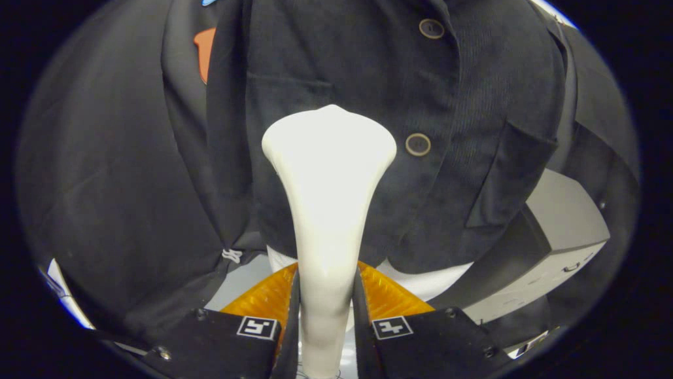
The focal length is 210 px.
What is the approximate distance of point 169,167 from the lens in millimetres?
535

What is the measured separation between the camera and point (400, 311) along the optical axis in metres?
0.081

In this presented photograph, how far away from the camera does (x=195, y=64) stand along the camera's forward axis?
449 mm

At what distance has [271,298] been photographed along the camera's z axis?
0.093 m

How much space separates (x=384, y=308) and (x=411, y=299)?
16 millimetres

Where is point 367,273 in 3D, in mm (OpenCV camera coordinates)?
(20, 61, 122)

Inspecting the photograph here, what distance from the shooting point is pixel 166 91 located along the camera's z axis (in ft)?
1.509

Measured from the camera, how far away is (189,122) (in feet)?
1.845

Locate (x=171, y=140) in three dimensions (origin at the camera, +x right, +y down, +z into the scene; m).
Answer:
(-0.573, -0.188, 0.541)

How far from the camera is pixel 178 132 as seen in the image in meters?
0.557

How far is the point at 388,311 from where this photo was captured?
82 mm

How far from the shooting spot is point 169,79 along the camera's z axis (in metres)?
0.431

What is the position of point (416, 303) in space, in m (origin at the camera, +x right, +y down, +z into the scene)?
(0.040, 0.066, 0.085)
